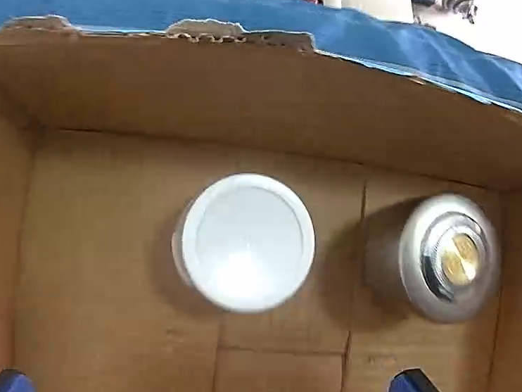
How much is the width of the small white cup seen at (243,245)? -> About 6.7 cm
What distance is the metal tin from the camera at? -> About 19.9 cm
